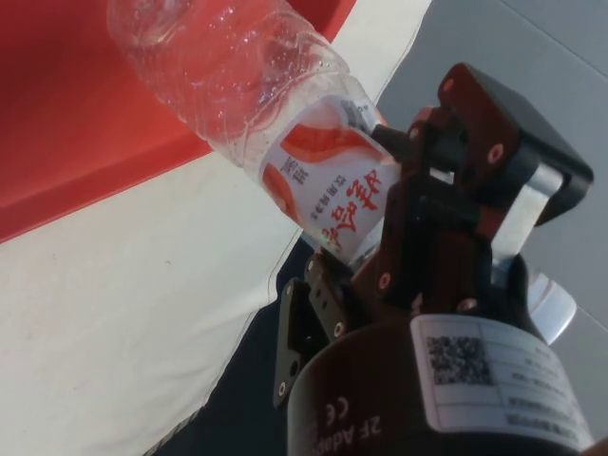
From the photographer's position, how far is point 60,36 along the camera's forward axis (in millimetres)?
246

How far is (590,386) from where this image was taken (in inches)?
51.21

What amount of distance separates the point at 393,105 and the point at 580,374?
2.420 ft

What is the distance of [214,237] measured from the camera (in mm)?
554

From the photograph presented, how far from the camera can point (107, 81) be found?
0.942 feet

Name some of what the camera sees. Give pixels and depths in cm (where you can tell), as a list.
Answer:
- tray (58, 123): 28.2 cm
- bottle (328, 180)

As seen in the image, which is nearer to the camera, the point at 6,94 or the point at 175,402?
the point at 6,94

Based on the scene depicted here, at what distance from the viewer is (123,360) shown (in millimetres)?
605

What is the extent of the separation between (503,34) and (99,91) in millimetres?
1070

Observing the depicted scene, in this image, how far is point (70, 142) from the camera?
0.298 meters

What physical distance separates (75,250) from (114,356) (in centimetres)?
22.5

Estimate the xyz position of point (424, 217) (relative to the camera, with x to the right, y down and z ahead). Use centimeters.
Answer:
(3.2, -0.6, 15.9)

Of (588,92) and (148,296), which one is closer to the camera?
(148,296)

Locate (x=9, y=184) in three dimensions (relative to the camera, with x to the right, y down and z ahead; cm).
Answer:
(-14.6, -2.6, 28.6)

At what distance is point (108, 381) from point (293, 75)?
502 millimetres

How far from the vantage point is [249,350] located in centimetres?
103.5

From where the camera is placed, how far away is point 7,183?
28.4 centimetres

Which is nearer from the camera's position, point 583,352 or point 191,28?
point 191,28
